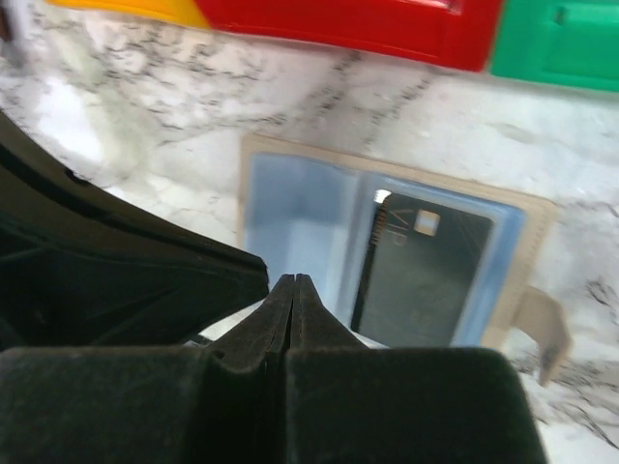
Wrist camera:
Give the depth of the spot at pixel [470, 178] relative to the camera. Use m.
About 0.172m.
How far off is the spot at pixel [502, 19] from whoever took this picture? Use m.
About 0.107m.
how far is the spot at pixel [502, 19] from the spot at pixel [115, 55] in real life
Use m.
About 0.235m.
